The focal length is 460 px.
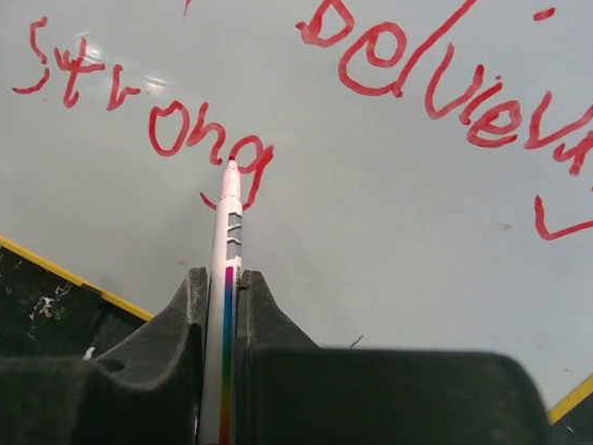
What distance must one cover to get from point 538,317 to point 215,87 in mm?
176

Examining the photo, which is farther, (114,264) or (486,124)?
(114,264)

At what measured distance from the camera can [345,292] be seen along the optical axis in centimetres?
23.2

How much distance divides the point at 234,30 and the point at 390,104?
0.228ft

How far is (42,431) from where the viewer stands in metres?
0.03

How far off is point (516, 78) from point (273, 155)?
0.10 meters

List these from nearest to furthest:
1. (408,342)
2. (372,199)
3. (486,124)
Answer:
(486,124) < (372,199) < (408,342)

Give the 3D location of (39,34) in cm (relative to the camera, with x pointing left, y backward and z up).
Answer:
(11.9, -20.3, 8.7)

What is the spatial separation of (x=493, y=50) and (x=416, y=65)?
0.086ft

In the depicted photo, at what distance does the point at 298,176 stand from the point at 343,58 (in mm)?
53

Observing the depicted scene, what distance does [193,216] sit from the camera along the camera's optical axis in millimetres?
230

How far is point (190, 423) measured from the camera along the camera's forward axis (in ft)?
0.23

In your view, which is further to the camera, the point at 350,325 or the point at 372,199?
the point at 350,325

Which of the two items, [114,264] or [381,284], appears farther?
[114,264]

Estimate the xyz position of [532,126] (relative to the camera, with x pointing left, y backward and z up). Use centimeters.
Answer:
(-8.8, -18.2, 3.6)

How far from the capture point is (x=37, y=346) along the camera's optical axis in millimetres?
271

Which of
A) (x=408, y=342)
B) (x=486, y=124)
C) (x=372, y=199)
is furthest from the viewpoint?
(x=408, y=342)

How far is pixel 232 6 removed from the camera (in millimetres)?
183

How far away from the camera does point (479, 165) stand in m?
0.19

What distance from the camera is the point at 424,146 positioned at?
0.19m

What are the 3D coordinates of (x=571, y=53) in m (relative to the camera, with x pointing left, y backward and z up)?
(-0.095, -0.169, 0.059)

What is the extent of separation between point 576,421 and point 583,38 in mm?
271

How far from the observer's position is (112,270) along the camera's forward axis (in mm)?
258
